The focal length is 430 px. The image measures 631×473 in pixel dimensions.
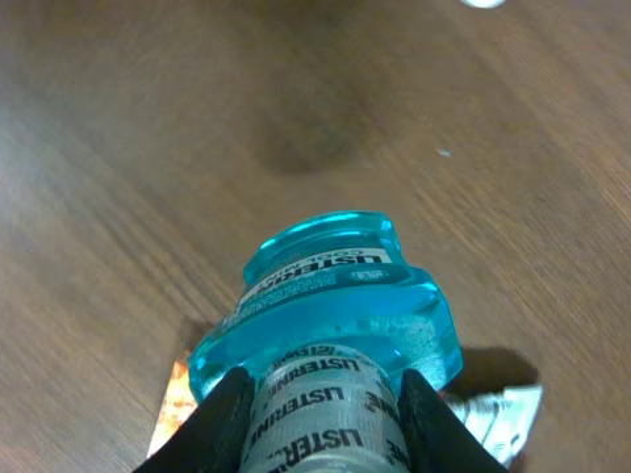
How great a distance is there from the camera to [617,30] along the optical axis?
0.28 meters

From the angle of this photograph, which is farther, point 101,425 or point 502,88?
point 101,425

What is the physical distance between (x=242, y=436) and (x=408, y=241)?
0.760 feet

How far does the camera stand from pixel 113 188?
0.960 ft

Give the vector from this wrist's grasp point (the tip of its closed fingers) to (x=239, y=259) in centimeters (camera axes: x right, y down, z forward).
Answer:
(-5.4, -1.9, 20.3)

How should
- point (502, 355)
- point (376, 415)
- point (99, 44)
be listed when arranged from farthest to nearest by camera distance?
point (502, 355) > point (99, 44) > point (376, 415)

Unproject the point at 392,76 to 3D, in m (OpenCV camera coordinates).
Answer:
(0.052, -0.107, 0.284)

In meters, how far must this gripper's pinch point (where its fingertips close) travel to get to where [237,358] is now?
0.02

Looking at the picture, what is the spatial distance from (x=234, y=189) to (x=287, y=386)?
22.2 centimetres

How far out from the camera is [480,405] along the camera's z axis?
279mm

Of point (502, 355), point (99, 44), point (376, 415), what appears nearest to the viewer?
point (376, 415)

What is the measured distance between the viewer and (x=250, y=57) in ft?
0.93

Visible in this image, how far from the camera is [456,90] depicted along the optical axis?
28.5 cm

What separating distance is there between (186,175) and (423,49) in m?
0.18

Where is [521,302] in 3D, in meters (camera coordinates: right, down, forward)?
(0.147, 0.048, 0.302)

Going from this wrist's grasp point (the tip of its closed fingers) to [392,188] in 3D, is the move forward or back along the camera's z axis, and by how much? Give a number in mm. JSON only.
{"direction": "forward", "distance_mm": 198}

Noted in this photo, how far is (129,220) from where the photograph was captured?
11.60 inches

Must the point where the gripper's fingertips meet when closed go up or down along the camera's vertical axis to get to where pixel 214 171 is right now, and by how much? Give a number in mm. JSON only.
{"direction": "up", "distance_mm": 79}

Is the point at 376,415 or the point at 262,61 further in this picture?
the point at 262,61

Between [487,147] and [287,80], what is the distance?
14.3 cm

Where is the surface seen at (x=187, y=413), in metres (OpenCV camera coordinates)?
(-0.084, 0.116, 0.280)

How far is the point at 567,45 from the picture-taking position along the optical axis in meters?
0.28

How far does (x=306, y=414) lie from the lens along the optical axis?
77 millimetres

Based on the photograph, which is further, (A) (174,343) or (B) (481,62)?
(A) (174,343)

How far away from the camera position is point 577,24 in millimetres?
280

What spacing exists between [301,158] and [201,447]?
0.798 ft

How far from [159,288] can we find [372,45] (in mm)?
221
